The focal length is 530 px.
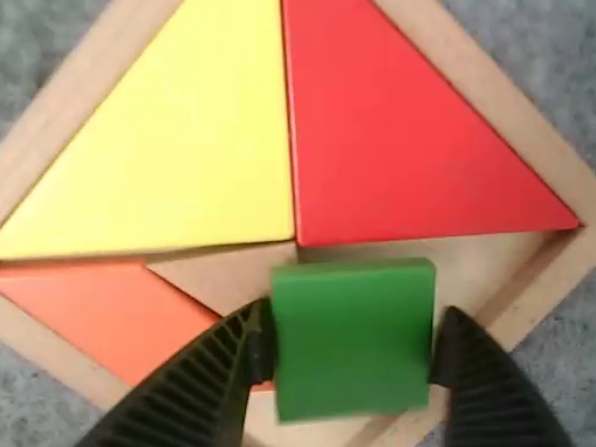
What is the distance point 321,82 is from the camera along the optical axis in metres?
0.116

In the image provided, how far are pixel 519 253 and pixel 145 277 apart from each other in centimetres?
9.3

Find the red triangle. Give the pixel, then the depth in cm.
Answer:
(390,131), 11.9 cm

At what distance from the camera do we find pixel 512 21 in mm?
126

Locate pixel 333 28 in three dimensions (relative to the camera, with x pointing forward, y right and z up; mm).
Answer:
(113, 7, 41)

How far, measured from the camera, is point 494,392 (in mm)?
96

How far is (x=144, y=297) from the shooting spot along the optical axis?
12.5 cm

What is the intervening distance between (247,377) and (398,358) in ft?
0.110

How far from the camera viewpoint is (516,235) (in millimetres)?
134

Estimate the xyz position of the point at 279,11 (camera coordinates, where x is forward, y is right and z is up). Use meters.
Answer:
(0.112, -0.004, 0.044)

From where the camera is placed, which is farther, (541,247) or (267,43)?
(541,247)

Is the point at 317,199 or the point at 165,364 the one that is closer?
the point at 165,364

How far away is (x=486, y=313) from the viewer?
137mm

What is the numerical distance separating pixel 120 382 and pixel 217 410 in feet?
0.155

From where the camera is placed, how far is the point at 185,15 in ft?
0.363

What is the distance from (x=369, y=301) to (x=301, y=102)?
0.046m

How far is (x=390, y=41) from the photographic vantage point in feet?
0.377
